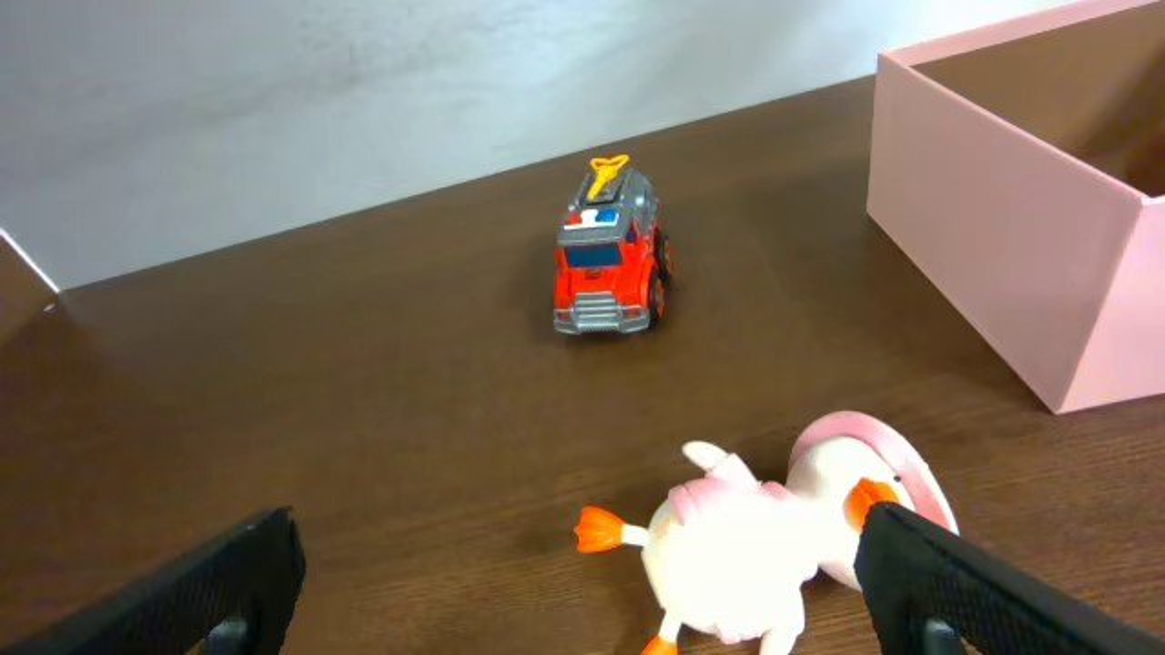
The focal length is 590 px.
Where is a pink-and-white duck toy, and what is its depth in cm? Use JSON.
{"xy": [741, 535], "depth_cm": 19.2}
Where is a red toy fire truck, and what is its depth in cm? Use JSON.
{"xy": [612, 281], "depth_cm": 32.5}
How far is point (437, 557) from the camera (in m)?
0.267
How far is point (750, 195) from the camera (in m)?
0.444
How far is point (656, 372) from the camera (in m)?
0.324
